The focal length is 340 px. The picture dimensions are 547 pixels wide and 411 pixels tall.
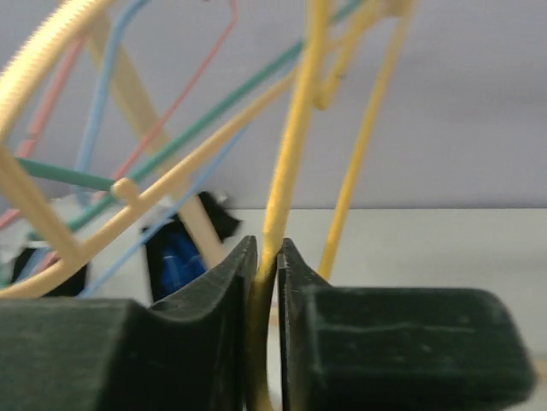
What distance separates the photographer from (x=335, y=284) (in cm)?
57.8

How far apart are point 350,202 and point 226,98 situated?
0.319 m

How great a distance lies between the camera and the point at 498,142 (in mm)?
529

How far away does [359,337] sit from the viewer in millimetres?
31

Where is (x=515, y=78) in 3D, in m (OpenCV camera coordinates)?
(0.319, -0.169, 0.450)

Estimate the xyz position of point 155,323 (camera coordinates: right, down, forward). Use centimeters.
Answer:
(-1.5, 1.4, 4.0)

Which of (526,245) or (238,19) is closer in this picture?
(238,19)

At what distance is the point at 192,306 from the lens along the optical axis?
7.9 cm

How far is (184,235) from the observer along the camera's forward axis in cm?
62.3

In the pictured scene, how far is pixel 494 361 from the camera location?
0.097ft

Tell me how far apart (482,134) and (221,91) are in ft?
1.367

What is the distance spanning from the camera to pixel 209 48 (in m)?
0.486

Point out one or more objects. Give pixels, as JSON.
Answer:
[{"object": "hanger", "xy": [295, 154]}]

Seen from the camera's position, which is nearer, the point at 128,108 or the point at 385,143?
the point at 128,108

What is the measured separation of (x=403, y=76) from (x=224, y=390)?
50.3 cm

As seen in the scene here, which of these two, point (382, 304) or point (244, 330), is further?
point (244, 330)

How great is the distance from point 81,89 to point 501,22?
623 mm

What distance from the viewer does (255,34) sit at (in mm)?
462
